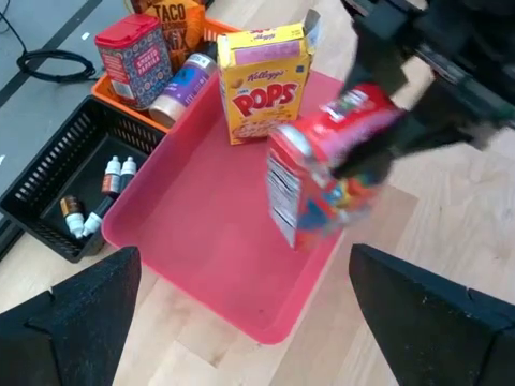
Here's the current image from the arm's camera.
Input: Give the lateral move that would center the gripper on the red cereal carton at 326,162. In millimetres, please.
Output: 52 mm right, approximately.
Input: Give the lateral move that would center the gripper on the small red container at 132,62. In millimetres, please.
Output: 91 mm left, approximately.
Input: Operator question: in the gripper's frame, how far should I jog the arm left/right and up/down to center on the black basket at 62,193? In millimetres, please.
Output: You'd move 179 mm left and 76 mm down.
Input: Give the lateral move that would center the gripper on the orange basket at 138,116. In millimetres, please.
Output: 85 mm left, approximately.
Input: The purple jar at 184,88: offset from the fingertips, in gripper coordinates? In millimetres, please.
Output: Move the gripper 39 mm left, 37 mm up and 299 mm forward.
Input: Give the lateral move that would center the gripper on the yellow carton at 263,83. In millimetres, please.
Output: 37 mm right, approximately.
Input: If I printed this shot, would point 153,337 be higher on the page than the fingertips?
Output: No.
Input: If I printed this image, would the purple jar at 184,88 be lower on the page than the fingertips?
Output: No.
